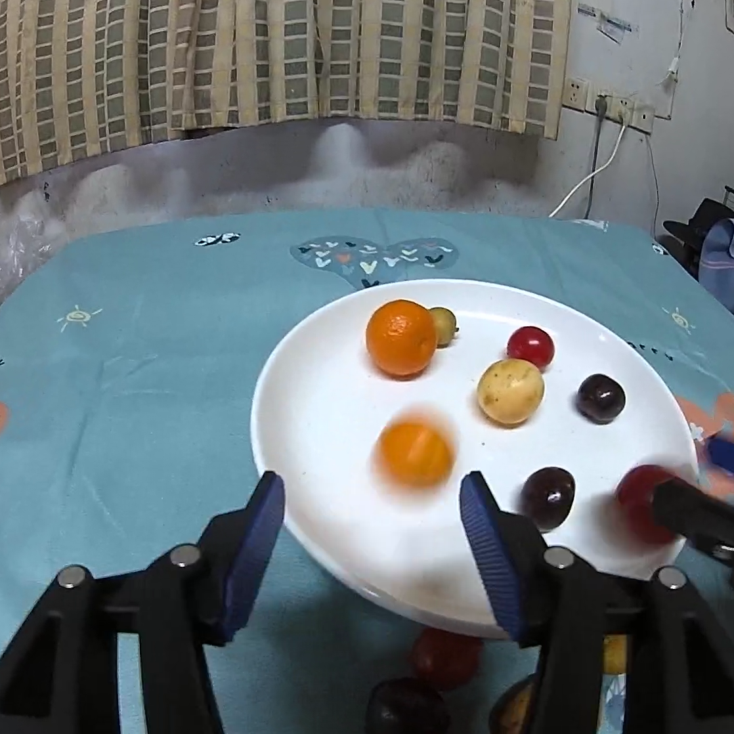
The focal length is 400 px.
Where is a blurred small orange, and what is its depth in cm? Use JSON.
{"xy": [415, 455], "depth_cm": 17.6}
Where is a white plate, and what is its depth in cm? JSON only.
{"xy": [318, 419], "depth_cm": 22.5}
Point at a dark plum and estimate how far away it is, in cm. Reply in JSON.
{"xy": [407, 714], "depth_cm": 9.9}
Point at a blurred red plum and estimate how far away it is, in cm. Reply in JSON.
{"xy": [643, 501], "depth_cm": 14.4}
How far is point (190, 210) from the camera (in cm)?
88.1
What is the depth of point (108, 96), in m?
0.555
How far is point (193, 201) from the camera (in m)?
0.866
